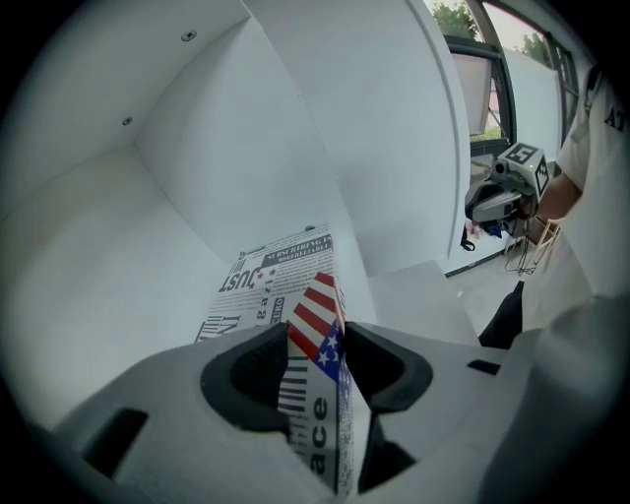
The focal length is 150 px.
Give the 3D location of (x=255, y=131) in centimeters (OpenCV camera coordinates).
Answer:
(-6.6, -13.4, 13.2)

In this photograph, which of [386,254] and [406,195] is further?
[386,254]

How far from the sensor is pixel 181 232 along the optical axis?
0.608 ft

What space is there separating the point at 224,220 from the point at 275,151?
0.426 ft

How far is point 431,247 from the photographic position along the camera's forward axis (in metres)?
0.832

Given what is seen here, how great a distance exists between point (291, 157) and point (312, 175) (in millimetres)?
33

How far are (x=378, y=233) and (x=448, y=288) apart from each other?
48.5 cm

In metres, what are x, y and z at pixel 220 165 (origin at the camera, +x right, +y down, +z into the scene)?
(-0.121, -0.109, 0.154)

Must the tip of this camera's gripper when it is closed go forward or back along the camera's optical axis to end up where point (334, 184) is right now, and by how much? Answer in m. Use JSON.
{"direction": "forward", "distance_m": 0.066}

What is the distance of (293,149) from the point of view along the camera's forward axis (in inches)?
5.81

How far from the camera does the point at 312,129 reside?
0.134 m

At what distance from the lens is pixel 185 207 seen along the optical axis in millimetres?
187

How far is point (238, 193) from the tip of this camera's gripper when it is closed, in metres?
0.186

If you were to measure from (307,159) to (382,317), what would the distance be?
691 millimetres

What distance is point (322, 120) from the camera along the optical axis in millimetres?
493

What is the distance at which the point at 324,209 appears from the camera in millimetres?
196

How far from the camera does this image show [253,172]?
16.3 cm

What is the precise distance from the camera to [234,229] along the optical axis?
0.218 meters

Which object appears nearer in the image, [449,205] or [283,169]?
[283,169]

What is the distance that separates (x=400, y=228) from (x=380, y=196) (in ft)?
0.751

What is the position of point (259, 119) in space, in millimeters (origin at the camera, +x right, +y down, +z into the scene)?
(-61, -144, 124)

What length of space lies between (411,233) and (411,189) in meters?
0.260

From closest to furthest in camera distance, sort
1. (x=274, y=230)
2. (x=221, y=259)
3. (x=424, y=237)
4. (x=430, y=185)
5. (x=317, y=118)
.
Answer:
(x=274, y=230), (x=221, y=259), (x=317, y=118), (x=430, y=185), (x=424, y=237)

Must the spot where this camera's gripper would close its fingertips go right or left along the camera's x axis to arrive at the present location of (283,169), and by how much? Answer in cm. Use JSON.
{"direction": "left", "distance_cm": 4.6}

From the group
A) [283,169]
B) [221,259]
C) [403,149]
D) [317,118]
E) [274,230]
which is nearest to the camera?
[283,169]

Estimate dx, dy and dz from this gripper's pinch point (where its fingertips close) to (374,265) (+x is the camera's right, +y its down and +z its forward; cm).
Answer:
(37.3, 3.6, 79.8)
